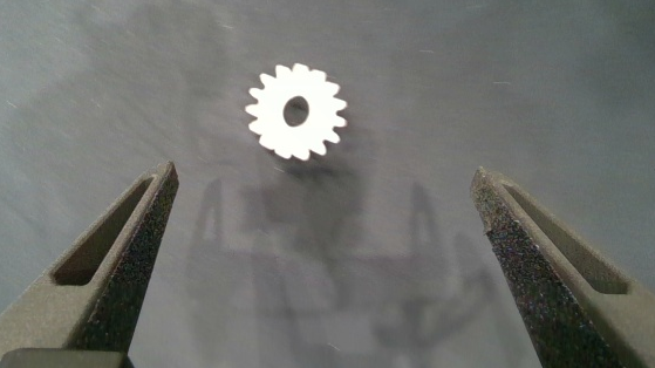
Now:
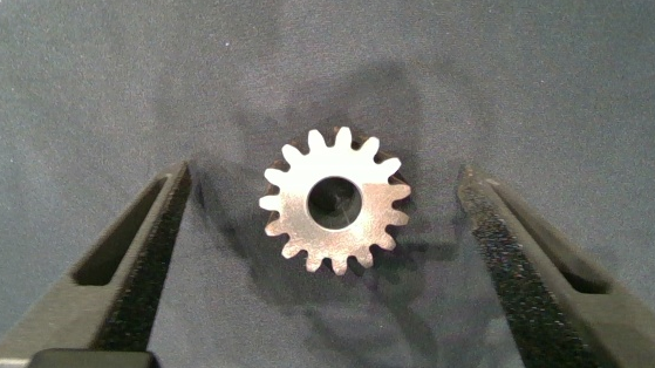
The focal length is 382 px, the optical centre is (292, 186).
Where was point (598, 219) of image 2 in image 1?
[476, 141]
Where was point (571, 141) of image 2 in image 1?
[453, 89]
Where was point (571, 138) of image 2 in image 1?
[452, 87]
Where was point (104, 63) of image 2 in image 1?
[146, 37]
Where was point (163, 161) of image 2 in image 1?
[183, 101]
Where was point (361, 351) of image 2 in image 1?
[322, 240]
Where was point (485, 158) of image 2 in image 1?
[399, 100]
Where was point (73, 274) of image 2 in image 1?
on the gripper
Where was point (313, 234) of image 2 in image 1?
[285, 132]
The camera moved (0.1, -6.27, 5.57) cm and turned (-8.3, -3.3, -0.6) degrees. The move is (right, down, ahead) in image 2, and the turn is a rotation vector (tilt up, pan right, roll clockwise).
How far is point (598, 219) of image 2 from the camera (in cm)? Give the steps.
In image 1: (476, 141)
Lens distortion: small
Without the rotation = (476, 141) rotated by (8.3, 3.3, 0.6) degrees = (510, 83)
Parallax in y = 83 − 219 = -136 px
Pixels from centre = 83 − 186 = -103 px
Depth = (focal length × move down − pixels from centre × move ahead) / parallax = (382 × (-6.27) − (-103) × 5.57) / (-136) = (-2395.14 − (-573.71)) / (-136) = -1821.43 / (-136) = 13.4 cm
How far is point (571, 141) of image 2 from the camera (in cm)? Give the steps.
In image 1: (453, 89)
Lens distortion: small
Without the rotation = (453, 89) rotated by (8.3, 3.3, 0.6) degrees = (490, 26)
Parallax in y = 26 − 141 = -115 px
Pixels from centre = 26 − 186 = -160 px
Depth = (focal length × move down − pixels from centre × move ahead) / parallax = (382 × (-6.27) − (-160) × 5.57) / (-115) = (-2395.14 − (-891.2)) / (-115) = -1503.94 / (-115) = 13.1 cm
